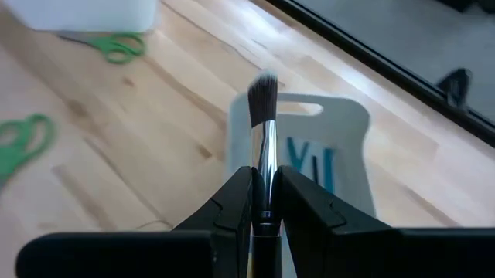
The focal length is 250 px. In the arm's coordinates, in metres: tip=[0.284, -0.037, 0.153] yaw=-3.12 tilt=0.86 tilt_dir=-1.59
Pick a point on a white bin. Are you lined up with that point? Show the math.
White bin: at (90, 15)
Going straight down, the gripper lands at: (269, 182)
Error right in the image ≈ -0.210 m
Error up in the image ≈ 0.268 m
Image right, in the arm's axes = (cos(yaw), sin(yaw)) = (cos(-3.12), sin(-3.12)) = (-1.000, -0.022)
Image up, in the arm's axes = (-sin(yaw), cos(yaw)) = (0.022, -1.000)
Move = error right * image right + error up * image up = -0.210 * (-1.000, -0.022) + 0.268 * (0.022, -1.000) = (0.216, -0.263) m
New position = tip + move = (0.284, -0.037) + (0.216, -0.263) = (0.500, -0.300) m
Length of the move = sqrt(0.216^2 + (-0.263)^2) = 0.340 m
Lined up (within 0.02 m)? 0.340 >= 0.02, so no
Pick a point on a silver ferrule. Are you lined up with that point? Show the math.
Silver ferrule: at (264, 136)
Going straight down, the gripper lands at: (269, 182)
Error right in the image ≈ -0.004 m
Error up in the image ≈ 0.015 m
Image right, in the arm's axes = (cos(yaw), sin(yaw)) = (cos(-3.12), sin(-3.12)) = (-1.000, -0.022)
Image up, in the arm's axes = (-sin(yaw), cos(yaw)) = (0.022, -1.000)
Move = error right * image right + error up * image up = -0.004 * (-1.000, -0.022) + 0.015 * (0.022, -1.000) = (0.004, -0.015) m
New position = tip + move = (0.284, -0.037) + (0.004, -0.015) = (0.288, -0.052) m
Length of the move = sqrt(0.004^2 + (-0.015)^2) = 0.016 m
Lined up (within 0.02 m)? 0.016 < 0.02, so yes
